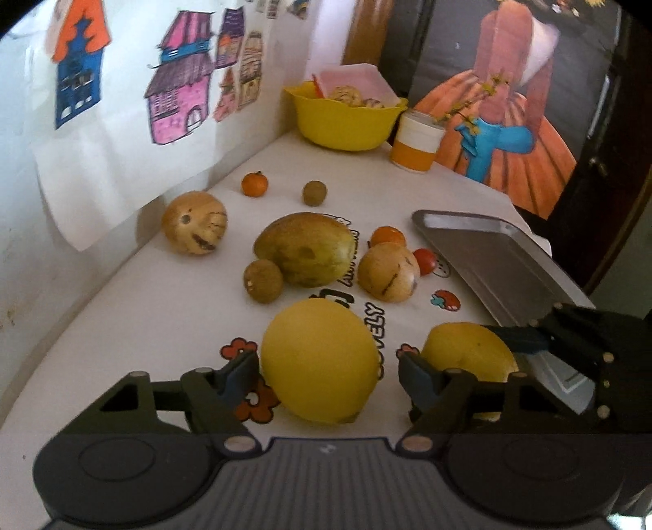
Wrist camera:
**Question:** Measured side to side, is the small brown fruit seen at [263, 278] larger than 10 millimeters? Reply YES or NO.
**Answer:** YES.

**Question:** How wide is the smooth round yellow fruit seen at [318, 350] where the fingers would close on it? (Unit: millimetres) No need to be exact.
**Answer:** 55 millimeters.

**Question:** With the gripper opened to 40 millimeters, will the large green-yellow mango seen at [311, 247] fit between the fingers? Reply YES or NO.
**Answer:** NO.

